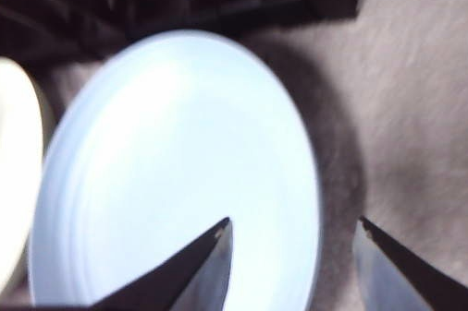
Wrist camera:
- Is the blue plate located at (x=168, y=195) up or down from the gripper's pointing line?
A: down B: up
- A: down
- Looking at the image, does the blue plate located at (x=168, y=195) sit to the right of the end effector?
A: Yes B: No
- B: No
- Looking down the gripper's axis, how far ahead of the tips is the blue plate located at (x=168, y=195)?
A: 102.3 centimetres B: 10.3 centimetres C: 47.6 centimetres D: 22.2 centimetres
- B: 10.3 centimetres
